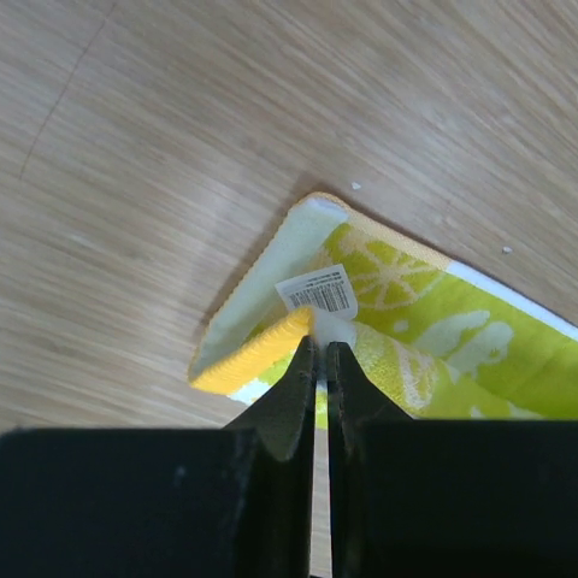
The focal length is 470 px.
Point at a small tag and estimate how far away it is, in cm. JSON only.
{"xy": [326, 289], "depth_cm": 22.4}
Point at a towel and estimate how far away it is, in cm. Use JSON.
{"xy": [458, 348], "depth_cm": 25.9}
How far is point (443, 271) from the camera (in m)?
0.227
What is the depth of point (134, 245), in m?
0.201
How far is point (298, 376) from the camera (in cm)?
10.8
